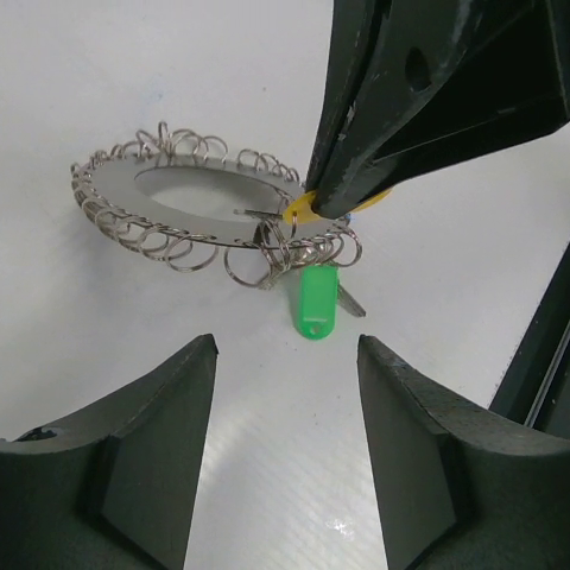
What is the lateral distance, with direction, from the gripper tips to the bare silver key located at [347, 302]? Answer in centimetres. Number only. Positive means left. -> -4
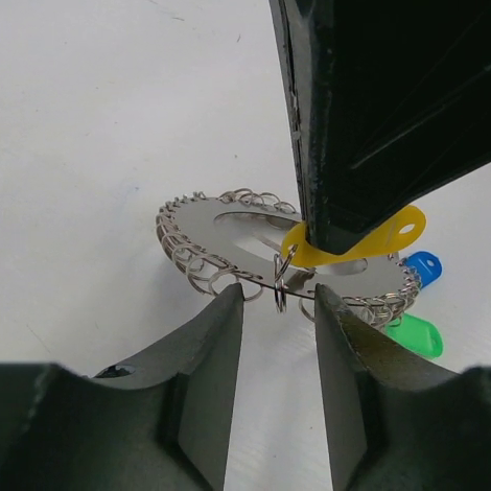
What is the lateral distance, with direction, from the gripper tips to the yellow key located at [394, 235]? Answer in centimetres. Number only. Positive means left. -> -4
